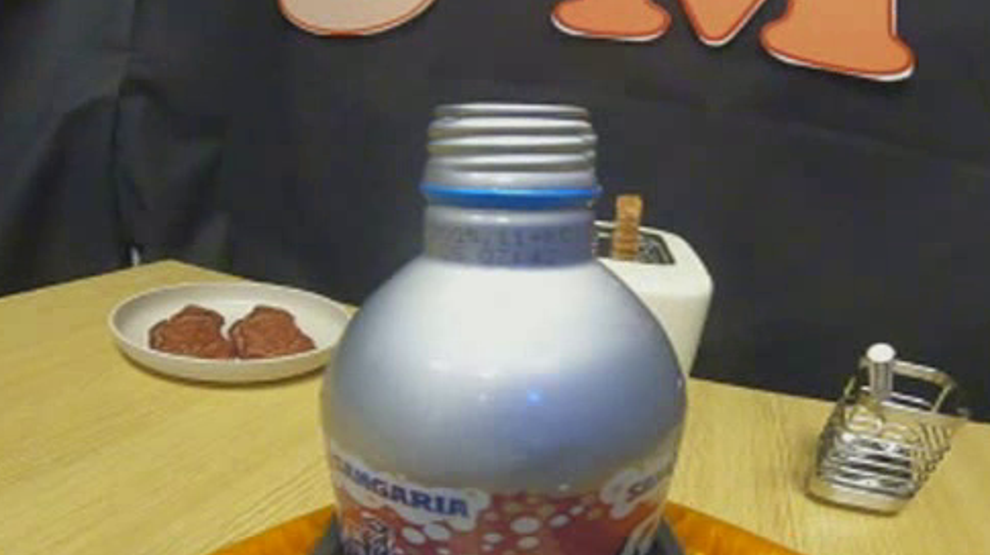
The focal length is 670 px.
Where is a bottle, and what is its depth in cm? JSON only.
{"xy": [505, 443], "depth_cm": 9.5}
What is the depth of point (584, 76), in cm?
67.2
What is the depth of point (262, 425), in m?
0.392
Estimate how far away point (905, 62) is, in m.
0.531
